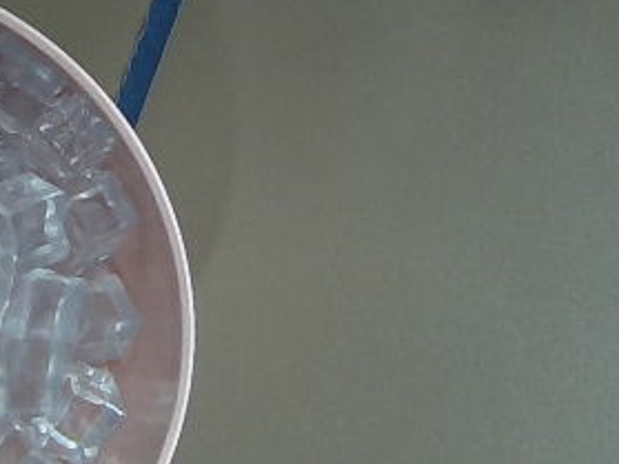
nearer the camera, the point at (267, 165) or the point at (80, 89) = point at (80, 89)
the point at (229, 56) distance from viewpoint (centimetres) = 36.3
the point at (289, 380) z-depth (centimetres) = 39.0
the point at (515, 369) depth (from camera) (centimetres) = 40.0
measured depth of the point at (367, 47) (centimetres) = 36.9
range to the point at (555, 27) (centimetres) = 37.6
